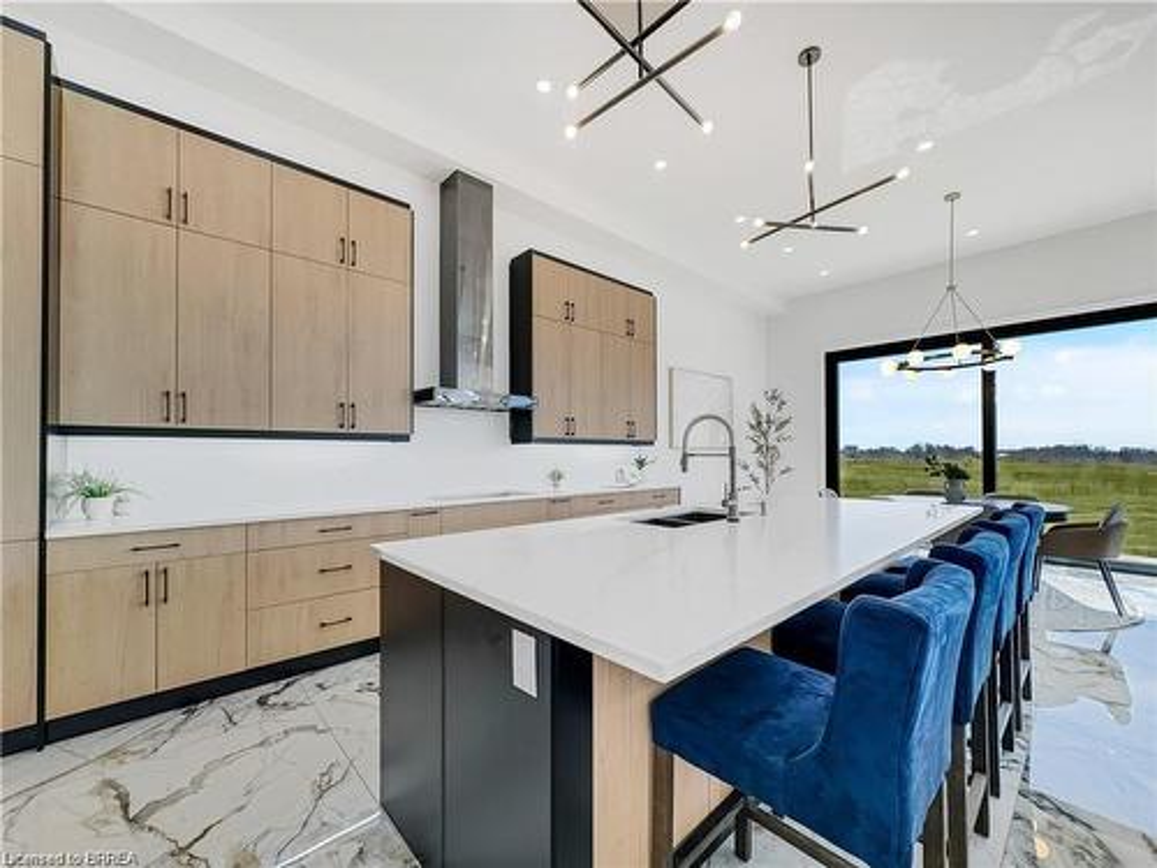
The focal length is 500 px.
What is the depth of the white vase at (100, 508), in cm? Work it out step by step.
Edge pixels: (81, 506), (114, 506)
Real span ≈ 15.1 cm
Apparent span = 114 - 81 = 33 px
Depth = focal length · real span / apparent span = 500 · 15.1 / 33 = 228.8 cm
